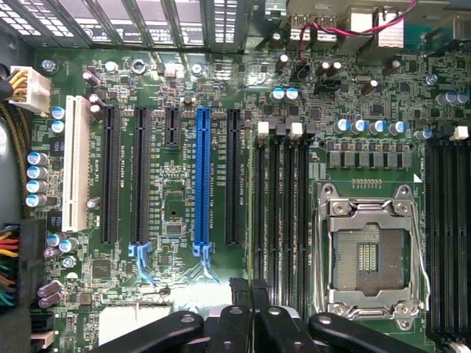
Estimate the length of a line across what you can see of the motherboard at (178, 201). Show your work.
Actual size ≈ 26.9 cm
Edge pixels: (34, 201), (425, 201)
Size in the image = 425 - 34 = 391 px
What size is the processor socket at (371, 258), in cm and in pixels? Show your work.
Actual size ≈ 8.3 cm
Edge pixels: (371, 318), (373, 198)
Size in the image = √((373 - 371)² + (318 - 198)²) = 120 px
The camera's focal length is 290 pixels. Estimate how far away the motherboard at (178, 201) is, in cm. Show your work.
Distance from the camera = focal length × actual size / size in the image = 290 × 26.9 / 391 = 20.0 cm
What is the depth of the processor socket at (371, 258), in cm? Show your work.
Distance from the camera = focal length × actual size / size in the image = 290 × 8.3 / 120 = 20.1 cm
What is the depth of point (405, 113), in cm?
21.1
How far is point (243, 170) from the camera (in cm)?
20.2
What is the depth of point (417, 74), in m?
0.212
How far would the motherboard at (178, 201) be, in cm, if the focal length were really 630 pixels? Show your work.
Distance from the camera = focal length × actual size / size in the image = 630 × 26.9 / 391 = 43.3 cm
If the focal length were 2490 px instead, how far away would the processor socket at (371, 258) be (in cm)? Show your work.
Distance from the camera = focal length × actual size / size in the image = 2490 × 8.3 / 120 = 172.2 cm
